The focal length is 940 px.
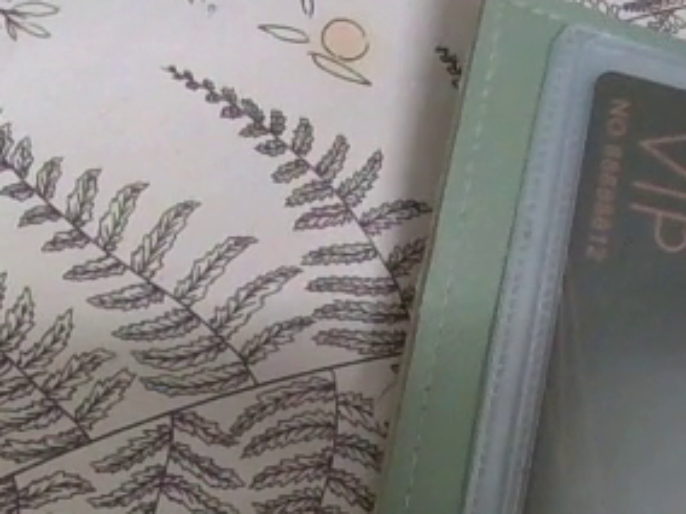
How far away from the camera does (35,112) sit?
13.9 cm

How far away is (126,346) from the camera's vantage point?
5.25 inches

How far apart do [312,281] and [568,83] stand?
4.9 cm

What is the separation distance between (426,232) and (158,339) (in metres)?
0.044

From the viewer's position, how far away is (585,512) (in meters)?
0.136

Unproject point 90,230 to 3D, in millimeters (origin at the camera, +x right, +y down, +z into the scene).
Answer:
(-37, -4, 137)

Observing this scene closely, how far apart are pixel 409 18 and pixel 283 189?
3.7 cm

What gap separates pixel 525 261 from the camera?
0.140 metres

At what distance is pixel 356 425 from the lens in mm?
137

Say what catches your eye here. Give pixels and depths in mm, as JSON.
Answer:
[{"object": "open grey-green wallet-like card holder", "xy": [448, 380], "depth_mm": 138}]

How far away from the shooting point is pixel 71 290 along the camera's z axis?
134 mm

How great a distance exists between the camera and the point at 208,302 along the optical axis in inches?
5.41

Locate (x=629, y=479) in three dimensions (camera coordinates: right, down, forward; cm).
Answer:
(4.2, 3.3, 13.7)

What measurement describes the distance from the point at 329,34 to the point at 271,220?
0.106 ft

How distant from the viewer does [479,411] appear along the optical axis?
13.5 centimetres
